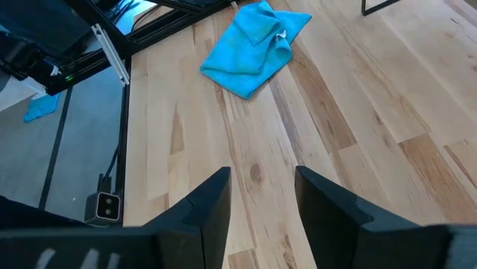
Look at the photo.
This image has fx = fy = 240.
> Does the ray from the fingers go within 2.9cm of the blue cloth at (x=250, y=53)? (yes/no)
No.
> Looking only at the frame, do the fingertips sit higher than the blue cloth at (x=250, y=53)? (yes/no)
No.
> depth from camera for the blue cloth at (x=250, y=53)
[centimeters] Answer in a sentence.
The blue cloth at (x=250, y=53) is at a depth of 49cm.
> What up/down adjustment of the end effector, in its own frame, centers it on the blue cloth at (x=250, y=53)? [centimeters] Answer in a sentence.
In gripper coordinates, the vertical correction needed to align with the blue cloth at (x=250, y=53) is 4cm up.
